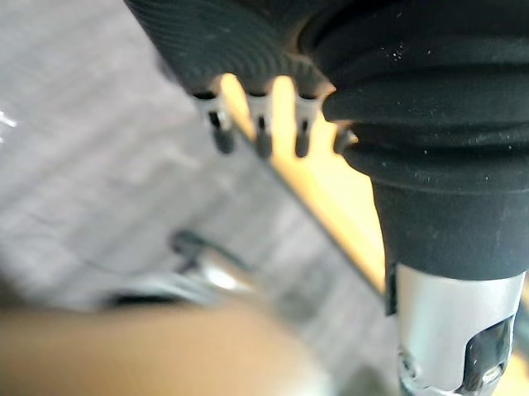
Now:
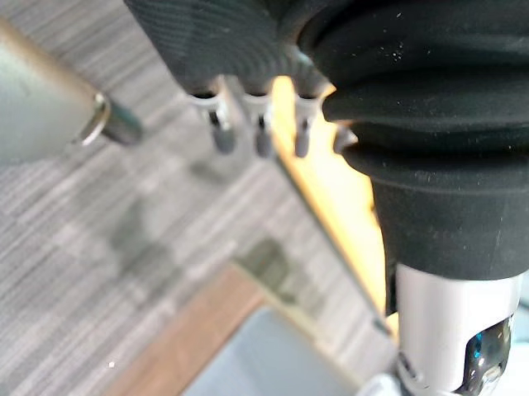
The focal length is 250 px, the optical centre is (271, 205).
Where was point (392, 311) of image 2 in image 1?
on the gripper
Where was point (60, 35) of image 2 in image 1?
[172, 206]
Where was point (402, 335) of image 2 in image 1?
on the gripper
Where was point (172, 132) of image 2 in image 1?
[252, 263]
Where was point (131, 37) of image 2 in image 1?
[221, 195]
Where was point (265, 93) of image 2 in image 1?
on the gripper
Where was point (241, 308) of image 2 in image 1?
out of view
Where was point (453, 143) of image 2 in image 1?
on the gripper
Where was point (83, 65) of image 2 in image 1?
[187, 224]
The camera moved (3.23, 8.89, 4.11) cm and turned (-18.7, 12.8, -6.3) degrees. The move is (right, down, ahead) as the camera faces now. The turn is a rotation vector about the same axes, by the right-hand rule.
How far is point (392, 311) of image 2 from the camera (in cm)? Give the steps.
Match in image 1: it moves with the camera, so can't triangulate
Depth by eye ≈ 9.6 cm
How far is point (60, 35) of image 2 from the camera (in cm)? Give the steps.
Match in image 1: (172, 206)
Lens distortion: small
With the camera's turn undone = (172, 206) rotated by (18.7, -12.8, 6.3) degrees = (95, 99)
Shift in y = 99 - 35 = 64 px
Pixels from centre = 99 - 205 = -106 px
Depth = (focal length * move down - pixels from centre * move ahead) / shift = (250 * 8.89 - (-106) * 4.11) / 64 = (2222.5 - (-435.66)) / 64 = 2658.16 / 64 = 41.5 cm
